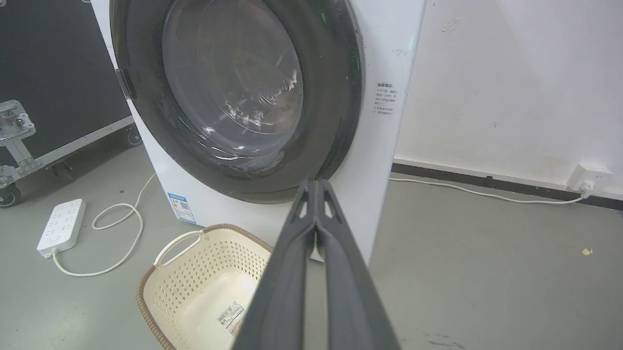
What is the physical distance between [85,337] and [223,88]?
64.4cm

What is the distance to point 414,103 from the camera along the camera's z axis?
863 mm

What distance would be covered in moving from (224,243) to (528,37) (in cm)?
102.8

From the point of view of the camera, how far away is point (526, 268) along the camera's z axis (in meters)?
0.634

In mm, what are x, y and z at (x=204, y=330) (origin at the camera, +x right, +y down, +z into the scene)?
(-235, 350, 517)

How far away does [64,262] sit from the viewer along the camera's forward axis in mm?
670

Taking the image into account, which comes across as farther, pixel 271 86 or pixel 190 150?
pixel 190 150

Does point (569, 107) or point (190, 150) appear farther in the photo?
point (569, 107)

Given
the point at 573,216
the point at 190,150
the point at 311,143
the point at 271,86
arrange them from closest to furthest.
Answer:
the point at 311,143
the point at 271,86
the point at 190,150
the point at 573,216

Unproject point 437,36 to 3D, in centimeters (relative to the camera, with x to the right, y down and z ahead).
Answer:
(39.9, -43.1, 73.6)

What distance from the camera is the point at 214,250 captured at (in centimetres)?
60.0

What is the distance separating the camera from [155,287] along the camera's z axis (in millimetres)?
484

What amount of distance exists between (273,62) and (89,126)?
1.066 meters

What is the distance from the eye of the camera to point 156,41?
436 mm

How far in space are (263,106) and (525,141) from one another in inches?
35.44

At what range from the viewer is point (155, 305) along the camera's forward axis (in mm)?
463

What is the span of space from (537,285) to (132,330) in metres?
1.004

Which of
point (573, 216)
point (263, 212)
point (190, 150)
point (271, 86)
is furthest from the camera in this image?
point (573, 216)

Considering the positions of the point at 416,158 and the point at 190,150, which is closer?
the point at 190,150

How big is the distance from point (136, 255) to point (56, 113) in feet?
2.285

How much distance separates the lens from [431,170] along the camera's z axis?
3.166 ft

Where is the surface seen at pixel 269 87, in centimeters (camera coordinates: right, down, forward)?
(-7.8, -16.3, 45.3)

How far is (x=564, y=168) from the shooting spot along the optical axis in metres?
0.807
